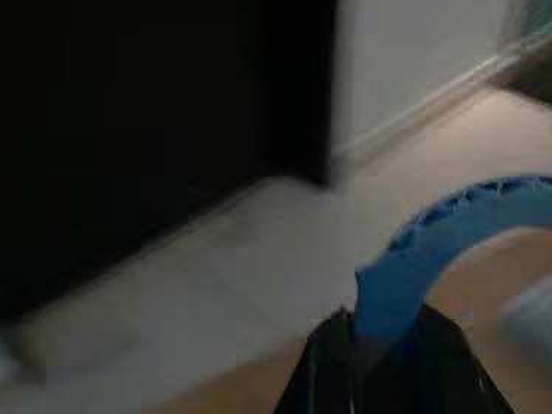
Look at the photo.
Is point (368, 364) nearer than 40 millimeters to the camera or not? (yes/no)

No

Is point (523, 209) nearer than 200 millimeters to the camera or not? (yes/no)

Yes

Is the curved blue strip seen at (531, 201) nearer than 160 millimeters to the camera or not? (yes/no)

Yes

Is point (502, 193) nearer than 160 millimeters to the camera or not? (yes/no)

Yes

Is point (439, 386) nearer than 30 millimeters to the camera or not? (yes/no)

No

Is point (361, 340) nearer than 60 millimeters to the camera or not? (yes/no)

No

